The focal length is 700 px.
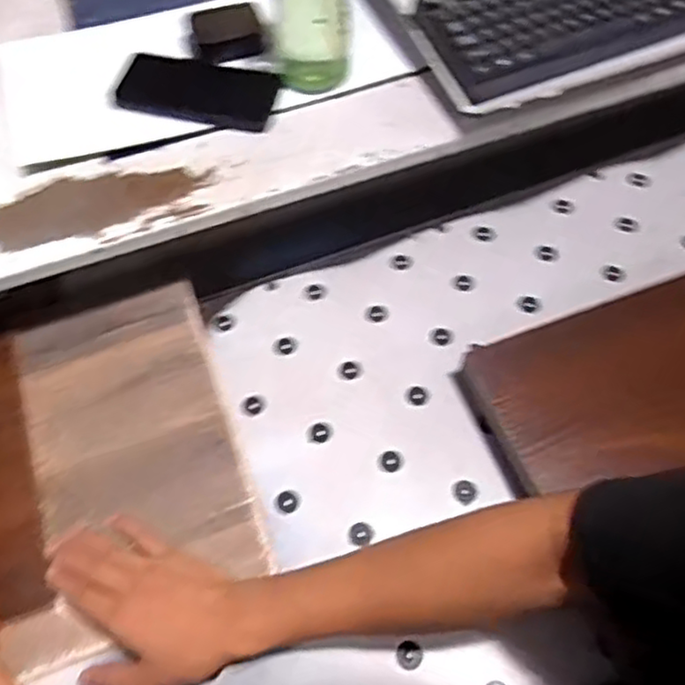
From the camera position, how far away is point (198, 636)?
21.22 inches

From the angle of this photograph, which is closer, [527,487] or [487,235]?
[527,487]

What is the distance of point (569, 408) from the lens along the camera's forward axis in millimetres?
624

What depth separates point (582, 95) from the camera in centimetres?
69.2

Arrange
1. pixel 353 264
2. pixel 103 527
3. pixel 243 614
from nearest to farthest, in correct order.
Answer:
pixel 243 614, pixel 103 527, pixel 353 264

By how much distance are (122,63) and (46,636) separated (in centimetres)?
55.3

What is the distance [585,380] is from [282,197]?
327 mm

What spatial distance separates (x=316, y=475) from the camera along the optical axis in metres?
0.649

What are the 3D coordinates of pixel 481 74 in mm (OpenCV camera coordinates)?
(135, -260, 661)

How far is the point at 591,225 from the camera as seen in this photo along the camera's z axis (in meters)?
0.772

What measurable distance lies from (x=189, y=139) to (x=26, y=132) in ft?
0.529

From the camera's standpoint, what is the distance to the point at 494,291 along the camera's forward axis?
73.8cm

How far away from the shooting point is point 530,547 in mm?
457

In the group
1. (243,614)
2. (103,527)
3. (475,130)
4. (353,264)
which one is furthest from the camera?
(353,264)

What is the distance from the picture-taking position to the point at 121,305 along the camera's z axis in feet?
2.410

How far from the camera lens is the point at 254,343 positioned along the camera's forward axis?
0.712 m

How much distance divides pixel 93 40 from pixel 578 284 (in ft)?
1.913

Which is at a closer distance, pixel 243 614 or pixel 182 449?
pixel 243 614

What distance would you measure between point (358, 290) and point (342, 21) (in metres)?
0.274

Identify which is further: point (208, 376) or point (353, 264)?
point (353, 264)

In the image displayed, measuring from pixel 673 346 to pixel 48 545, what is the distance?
0.578 meters

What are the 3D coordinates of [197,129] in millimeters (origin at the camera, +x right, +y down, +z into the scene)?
(-147, -217, 692)

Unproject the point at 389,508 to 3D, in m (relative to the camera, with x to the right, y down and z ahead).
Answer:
(0.041, 0.147, 0.631)
